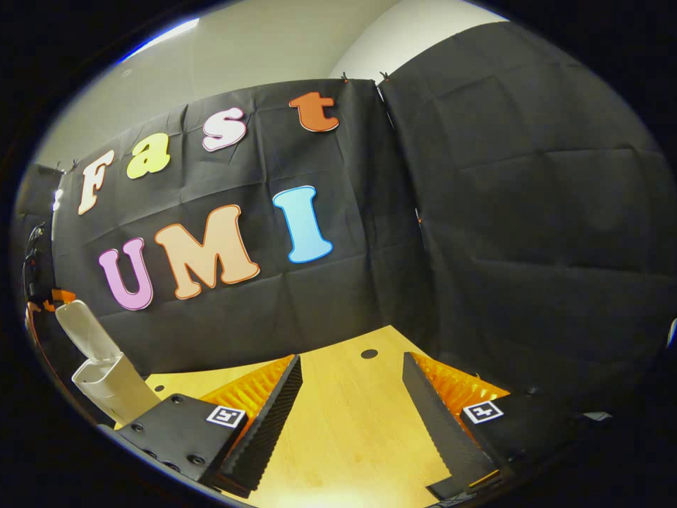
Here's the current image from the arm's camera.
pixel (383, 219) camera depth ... 93 centimetres
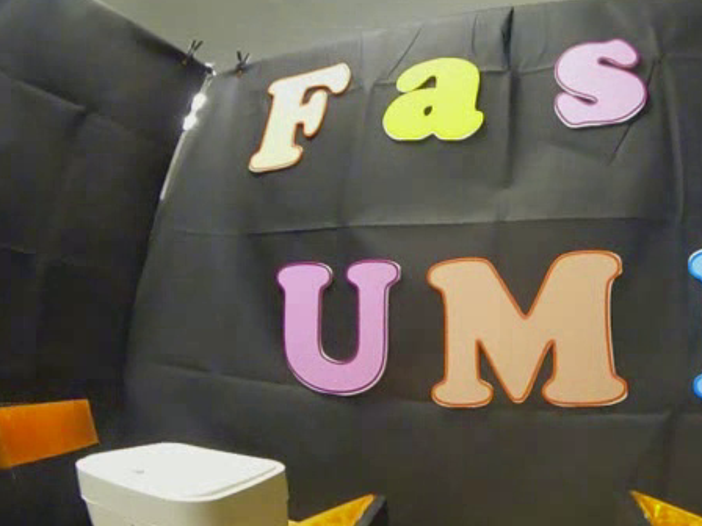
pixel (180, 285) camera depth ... 120 centimetres
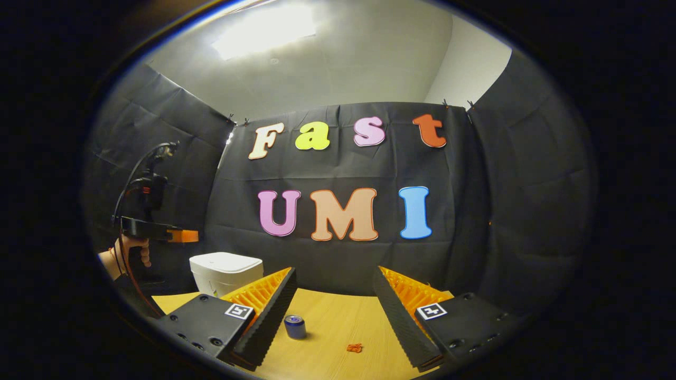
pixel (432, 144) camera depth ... 92 centimetres
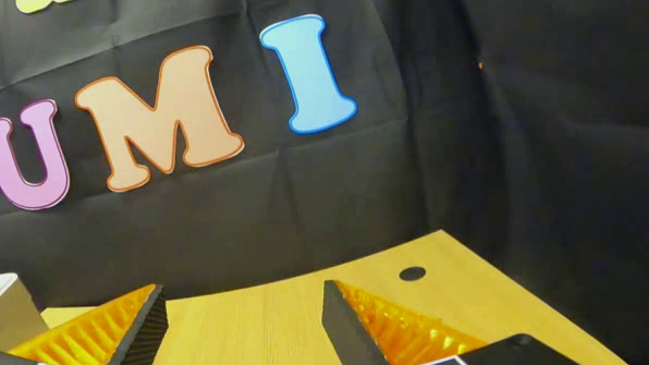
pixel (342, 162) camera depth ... 73 centimetres
